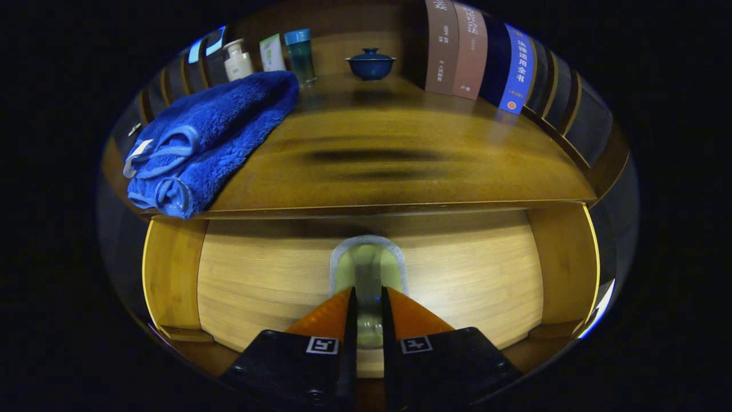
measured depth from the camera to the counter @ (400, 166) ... 102 millimetres
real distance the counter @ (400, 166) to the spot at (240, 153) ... 108 millimetres
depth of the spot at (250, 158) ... 111 millimetres
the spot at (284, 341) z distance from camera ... 56 millimetres
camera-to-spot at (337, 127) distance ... 126 millimetres
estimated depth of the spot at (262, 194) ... 92 millimetres
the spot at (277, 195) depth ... 91 millimetres
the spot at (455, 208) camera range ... 89 millimetres
